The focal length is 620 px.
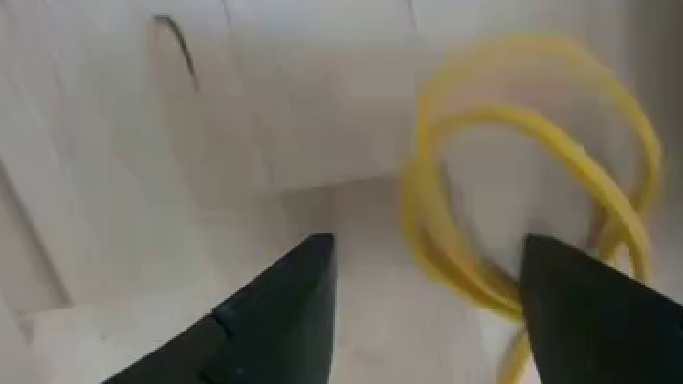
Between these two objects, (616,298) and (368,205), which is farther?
(368,205)

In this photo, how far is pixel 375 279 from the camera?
10.6 centimetres

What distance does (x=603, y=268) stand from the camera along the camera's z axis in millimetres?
90

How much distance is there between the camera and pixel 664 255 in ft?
0.319

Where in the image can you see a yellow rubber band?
[594, 176]

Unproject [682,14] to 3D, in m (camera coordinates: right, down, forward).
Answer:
(0.048, -0.025, 0.083)

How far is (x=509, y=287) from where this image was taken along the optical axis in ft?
0.338

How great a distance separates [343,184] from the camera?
9.9cm

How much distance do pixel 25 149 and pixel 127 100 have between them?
2.0 centimetres

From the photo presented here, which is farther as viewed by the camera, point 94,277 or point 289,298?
point 94,277

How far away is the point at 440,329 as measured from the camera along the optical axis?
0.108 meters

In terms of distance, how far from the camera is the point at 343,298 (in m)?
0.108

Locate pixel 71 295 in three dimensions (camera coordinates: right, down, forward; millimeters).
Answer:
(-48, 18, 115)

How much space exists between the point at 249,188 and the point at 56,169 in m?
0.032

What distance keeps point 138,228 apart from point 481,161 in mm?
58

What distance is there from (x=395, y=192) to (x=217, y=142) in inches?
1.14

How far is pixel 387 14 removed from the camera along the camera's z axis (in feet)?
0.289

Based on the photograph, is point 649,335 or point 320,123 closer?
point 649,335
